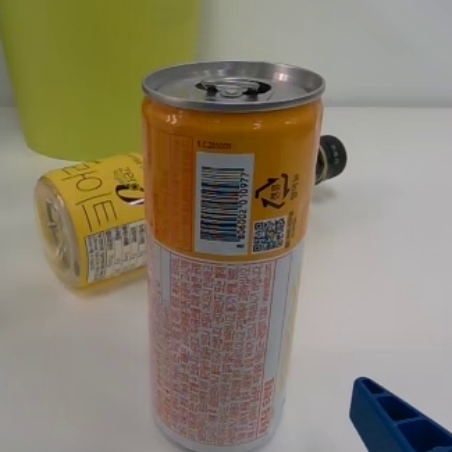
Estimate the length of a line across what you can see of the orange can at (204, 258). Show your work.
Actual size ≈ 4.8 cm
Edges: (148, 258), (301, 258)
Size in the image = 301 − 148 = 153 px
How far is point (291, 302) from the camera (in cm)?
17.8
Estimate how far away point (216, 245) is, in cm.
15.5
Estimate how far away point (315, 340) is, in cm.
26.2
